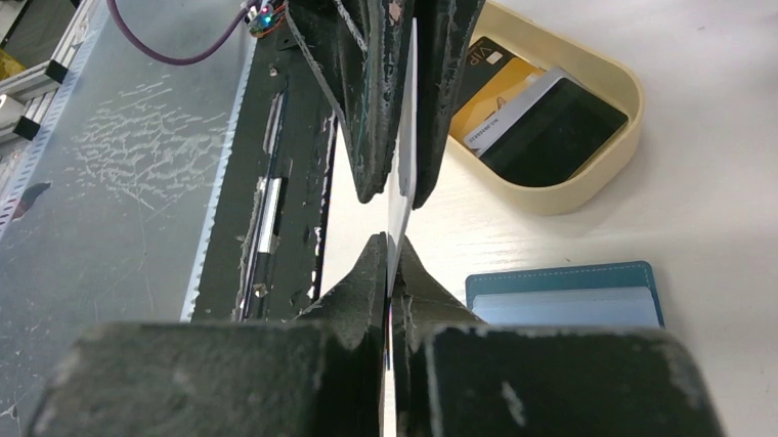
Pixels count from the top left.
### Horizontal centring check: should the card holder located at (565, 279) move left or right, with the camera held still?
left

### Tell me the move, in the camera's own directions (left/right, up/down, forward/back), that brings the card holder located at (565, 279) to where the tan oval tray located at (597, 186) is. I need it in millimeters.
right by 21 mm / up by 54 mm / forward by 7 mm

